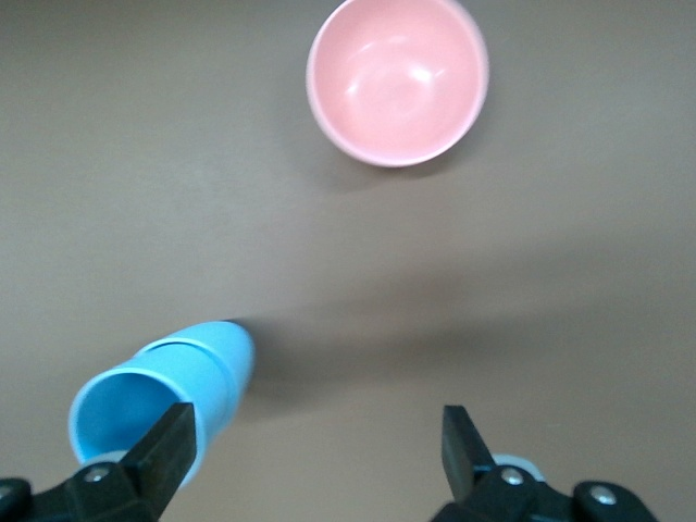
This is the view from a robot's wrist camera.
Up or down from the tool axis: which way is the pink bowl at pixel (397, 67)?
Up.
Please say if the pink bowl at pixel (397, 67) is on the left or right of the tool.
Right.
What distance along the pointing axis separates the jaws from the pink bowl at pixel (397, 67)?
8.7 inches.
